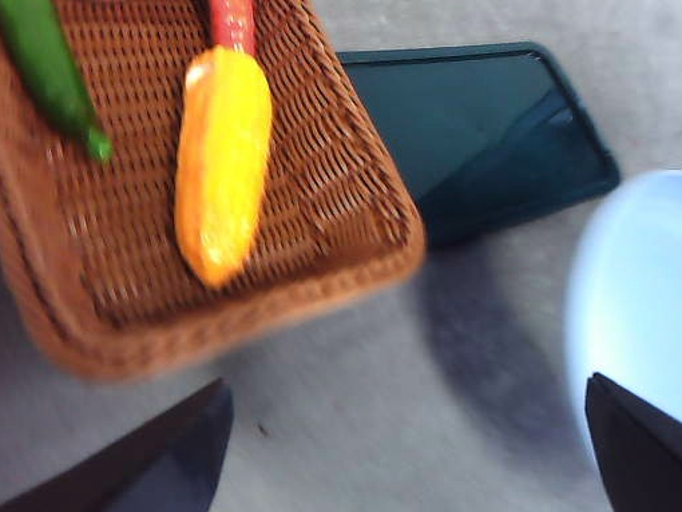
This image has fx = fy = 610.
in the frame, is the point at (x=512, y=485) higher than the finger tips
no
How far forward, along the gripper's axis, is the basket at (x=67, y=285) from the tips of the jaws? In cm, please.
14.2 cm
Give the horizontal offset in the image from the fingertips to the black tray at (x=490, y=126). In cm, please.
6.5 cm right
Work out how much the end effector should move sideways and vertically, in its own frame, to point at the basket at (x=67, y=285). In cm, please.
15.3 cm left, 4.0 cm down
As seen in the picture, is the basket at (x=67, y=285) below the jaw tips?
no
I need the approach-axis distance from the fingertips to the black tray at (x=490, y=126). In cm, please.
40.4 cm
